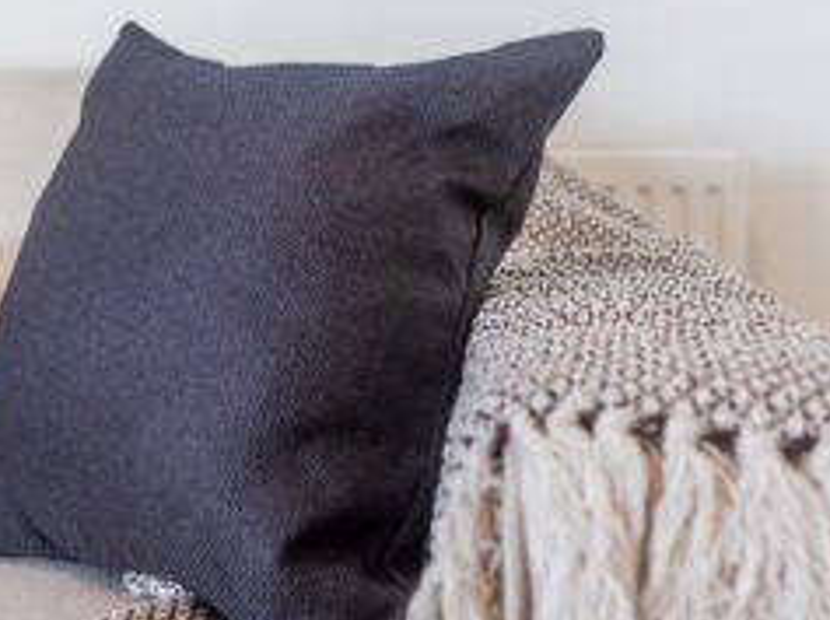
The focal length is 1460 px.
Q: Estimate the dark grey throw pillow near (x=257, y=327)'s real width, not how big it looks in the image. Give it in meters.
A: 0.462 m
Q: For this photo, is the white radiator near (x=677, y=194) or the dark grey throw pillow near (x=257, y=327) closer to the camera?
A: The dark grey throw pillow
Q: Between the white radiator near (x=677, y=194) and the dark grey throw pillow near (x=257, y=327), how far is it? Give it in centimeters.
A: 72.4 cm
